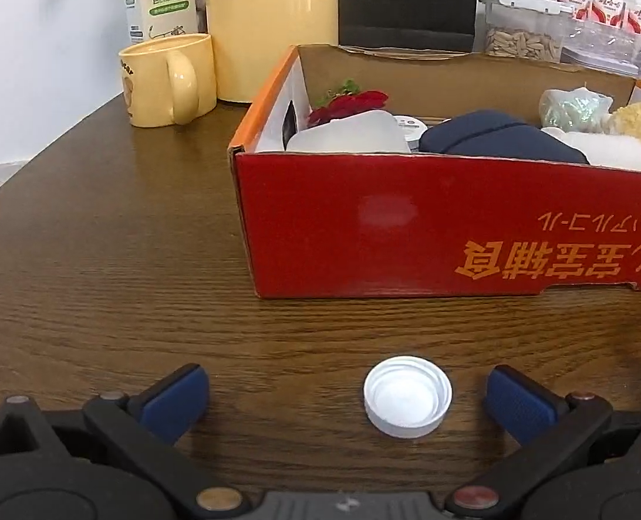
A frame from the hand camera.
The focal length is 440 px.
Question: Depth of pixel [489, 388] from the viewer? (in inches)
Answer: 5 in

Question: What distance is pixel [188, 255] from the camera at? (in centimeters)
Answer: 23 cm

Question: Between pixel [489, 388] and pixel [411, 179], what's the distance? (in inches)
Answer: 3 in

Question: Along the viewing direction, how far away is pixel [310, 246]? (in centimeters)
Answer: 17 cm

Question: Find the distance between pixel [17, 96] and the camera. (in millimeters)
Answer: 694 mm

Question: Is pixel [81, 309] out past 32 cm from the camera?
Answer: no

